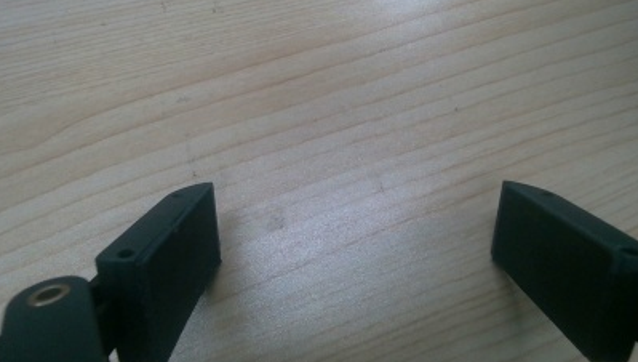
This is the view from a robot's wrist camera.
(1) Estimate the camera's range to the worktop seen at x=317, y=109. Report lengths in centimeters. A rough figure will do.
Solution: Seen from the camera, the worktop seen at x=317, y=109 lies at a depth of 12 cm.
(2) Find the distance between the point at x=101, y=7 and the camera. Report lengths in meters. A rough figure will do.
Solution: From the lens, the point at x=101, y=7 is about 0.14 m away.
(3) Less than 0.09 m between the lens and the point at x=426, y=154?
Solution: Nope
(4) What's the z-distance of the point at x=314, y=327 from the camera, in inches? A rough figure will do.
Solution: The estimated depth of the point at x=314, y=327 from the camera is 4 in.
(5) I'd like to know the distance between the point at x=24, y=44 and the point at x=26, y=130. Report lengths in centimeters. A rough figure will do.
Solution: Taking depth into account, the point at x=24, y=44 and the point at x=26, y=130 are 4 cm apart.
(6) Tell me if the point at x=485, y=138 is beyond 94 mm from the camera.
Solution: Yep
